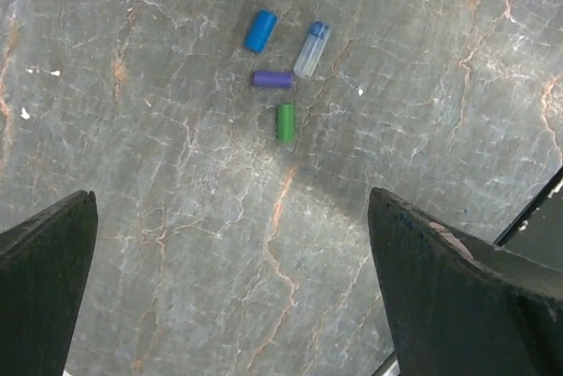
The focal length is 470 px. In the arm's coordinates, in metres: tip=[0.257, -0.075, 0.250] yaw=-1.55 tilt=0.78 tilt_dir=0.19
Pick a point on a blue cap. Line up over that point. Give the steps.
Blue cap: pixel (265, 21)
Going straight down, the gripper lands at: (280, 130)
Error right in the picture ~ -0.011 m
Error up in the picture ~ 0.086 m
Picture right, in the arm's axes = (cos(yaw), sin(yaw)) = (cos(-1.55), sin(-1.55)) = (0.021, -1.000)
Picture up, in the arm's axes = (-sin(yaw), cos(yaw)) = (1.000, 0.021)
Move = error right * picture right + error up * picture up = -0.011 * (0.021, -1.000) + 0.086 * (1.000, 0.021) = (0.086, 0.013) m
Goal = tip + move = (0.257, -0.075) + (0.086, 0.013) = (0.343, -0.062) m
Distance to move = sqrt(0.086**2 + 0.013**2) = 0.087 m
Lined up already (within 0.02 m)? 0.087 >= 0.02, so no
